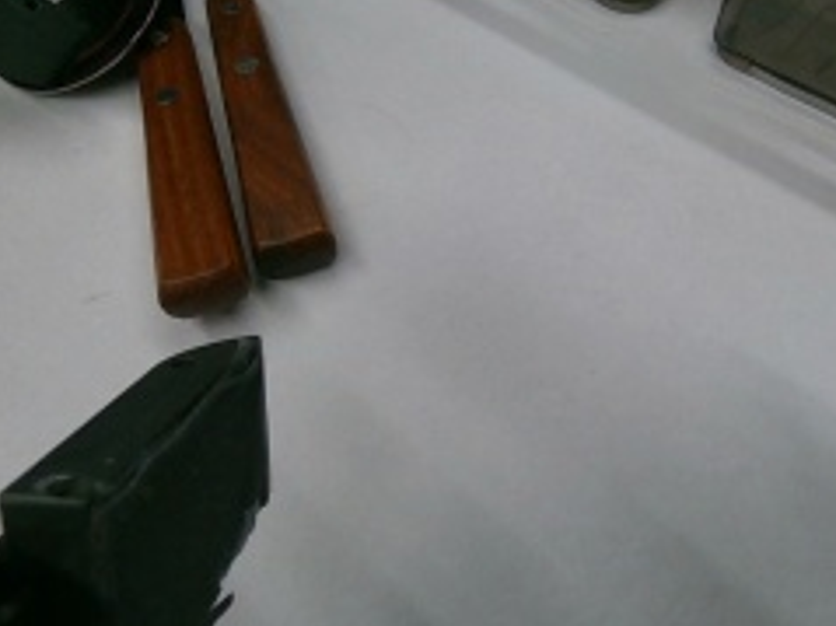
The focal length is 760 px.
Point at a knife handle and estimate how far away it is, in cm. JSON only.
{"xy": [194, 236], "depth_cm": 15.0}
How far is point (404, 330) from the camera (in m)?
0.148
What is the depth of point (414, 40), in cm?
20.4
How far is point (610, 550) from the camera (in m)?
0.122
